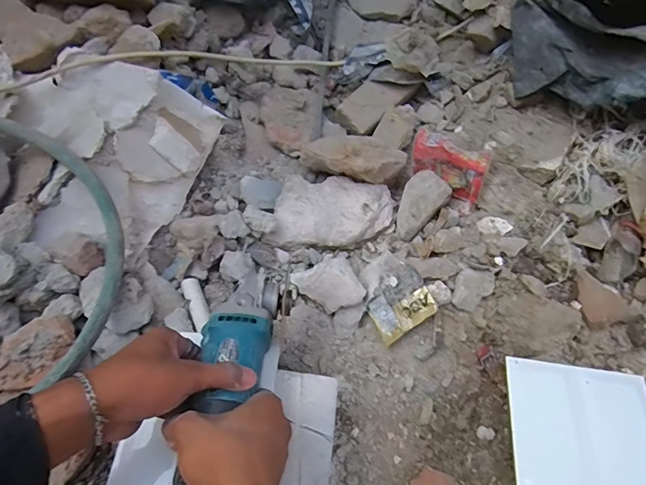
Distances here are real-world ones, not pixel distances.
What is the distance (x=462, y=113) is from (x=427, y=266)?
262 mm

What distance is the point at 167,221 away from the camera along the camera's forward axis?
0.574 m

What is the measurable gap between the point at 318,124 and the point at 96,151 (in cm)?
32.4

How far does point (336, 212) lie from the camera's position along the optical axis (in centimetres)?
57.4

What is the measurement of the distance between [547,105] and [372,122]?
9.67 inches

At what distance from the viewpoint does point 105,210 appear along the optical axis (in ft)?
1.588

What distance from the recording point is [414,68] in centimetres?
61.9

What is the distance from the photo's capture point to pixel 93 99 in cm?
54.4

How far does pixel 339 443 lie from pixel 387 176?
0.346 m

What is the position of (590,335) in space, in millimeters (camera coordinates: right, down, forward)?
(322, 112, 504)

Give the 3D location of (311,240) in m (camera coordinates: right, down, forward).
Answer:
(-0.016, -0.003, 0.573)

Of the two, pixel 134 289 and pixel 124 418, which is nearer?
pixel 124 418

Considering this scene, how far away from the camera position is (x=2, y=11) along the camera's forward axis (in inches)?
22.63

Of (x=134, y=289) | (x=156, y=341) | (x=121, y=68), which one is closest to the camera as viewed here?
(x=156, y=341)

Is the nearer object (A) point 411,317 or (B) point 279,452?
(B) point 279,452

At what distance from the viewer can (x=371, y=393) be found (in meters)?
0.528

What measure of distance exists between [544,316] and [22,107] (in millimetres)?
705

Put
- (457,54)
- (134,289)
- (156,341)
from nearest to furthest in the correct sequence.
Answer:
(156,341) < (134,289) < (457,54)

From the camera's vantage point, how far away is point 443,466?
1.586 feet

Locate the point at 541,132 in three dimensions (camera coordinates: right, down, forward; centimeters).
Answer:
(29.3, -14.7, 56.0)

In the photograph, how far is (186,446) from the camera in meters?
0.320

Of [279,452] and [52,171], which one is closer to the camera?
[279,452]

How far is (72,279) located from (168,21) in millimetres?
382
